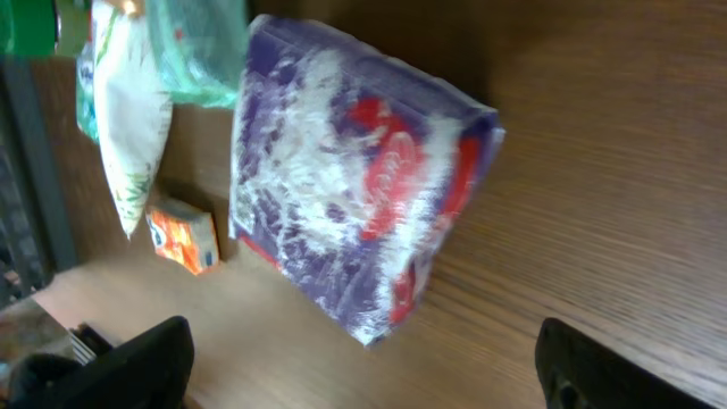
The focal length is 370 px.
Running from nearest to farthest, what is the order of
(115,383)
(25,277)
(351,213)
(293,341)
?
(115,383), (351,213), (293,341), (25,277)

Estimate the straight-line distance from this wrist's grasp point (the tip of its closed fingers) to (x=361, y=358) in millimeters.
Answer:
189

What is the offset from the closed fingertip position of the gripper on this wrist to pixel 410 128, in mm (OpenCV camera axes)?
(18, -61, 36)

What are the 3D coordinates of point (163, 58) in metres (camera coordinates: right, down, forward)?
(-0.119, -0.087, 0.220)

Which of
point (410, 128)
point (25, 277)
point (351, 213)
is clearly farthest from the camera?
point (25, 277)

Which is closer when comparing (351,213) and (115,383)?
(115,383)

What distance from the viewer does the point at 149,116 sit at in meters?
0.288

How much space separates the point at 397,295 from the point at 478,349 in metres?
0.089

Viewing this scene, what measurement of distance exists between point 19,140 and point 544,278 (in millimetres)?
574

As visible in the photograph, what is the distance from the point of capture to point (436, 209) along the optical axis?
0.134 m

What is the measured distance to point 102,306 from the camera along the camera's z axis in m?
0.531

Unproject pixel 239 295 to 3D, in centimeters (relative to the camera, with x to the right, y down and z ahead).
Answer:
(-10.9, 8.4, 33.2)

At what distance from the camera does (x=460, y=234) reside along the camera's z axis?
7.84 inches

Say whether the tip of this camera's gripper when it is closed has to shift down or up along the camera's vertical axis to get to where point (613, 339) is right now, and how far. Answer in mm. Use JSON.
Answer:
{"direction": "down", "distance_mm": 29}

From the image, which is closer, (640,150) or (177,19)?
(640,150)

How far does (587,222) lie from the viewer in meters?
0.165

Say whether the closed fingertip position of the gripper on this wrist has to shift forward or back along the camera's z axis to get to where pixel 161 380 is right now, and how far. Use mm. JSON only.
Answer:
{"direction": "back", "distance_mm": 21}

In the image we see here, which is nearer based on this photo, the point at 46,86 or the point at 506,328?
the point at 506,328

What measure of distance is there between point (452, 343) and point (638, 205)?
0.407 feet

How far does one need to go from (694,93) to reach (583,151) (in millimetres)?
40

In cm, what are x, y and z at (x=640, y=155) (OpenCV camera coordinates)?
(11.3, -1.9, 14.8)

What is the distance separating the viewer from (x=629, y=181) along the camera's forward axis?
15.2 centimetres

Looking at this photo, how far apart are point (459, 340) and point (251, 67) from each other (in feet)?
0.615

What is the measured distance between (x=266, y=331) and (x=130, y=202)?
0.524ft

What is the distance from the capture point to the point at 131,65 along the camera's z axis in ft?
0.845

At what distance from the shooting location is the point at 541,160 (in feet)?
0.551

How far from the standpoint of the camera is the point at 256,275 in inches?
12.11
